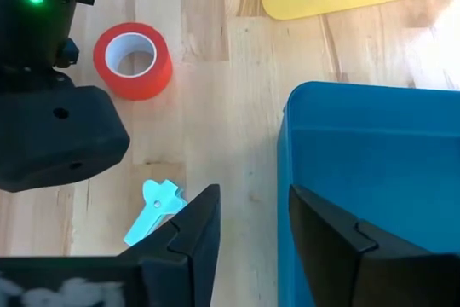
the light teal stapler remover at (155, 212) side relative to gripper (left/right) = left
fingertips to the light teal stapler remover at (155, 212) along approach axis (mm) = 77
